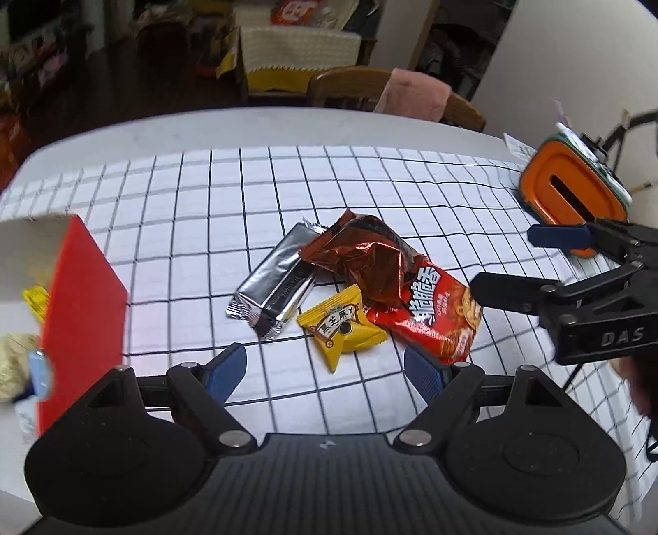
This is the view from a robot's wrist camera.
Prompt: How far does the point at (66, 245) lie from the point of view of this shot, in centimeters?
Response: 13.5 centimeters

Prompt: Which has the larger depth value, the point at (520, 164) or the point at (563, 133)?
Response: the point at (520, 164)

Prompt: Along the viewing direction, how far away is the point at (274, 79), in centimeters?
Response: 155.2 centimeters

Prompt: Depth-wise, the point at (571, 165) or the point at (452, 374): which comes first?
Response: the point at (452, 374)

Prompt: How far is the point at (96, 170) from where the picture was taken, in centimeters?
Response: 30.8 centimeters

